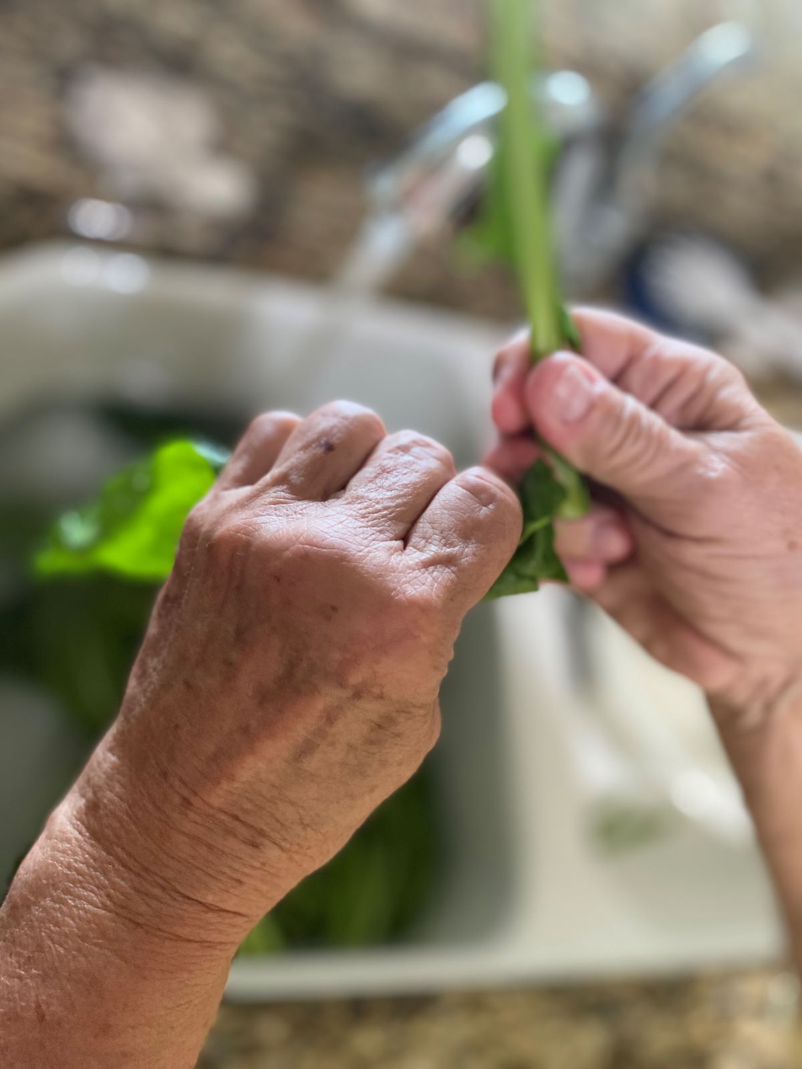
The z-distance from the camera to the chrome faucet is 60.7 centimeters.
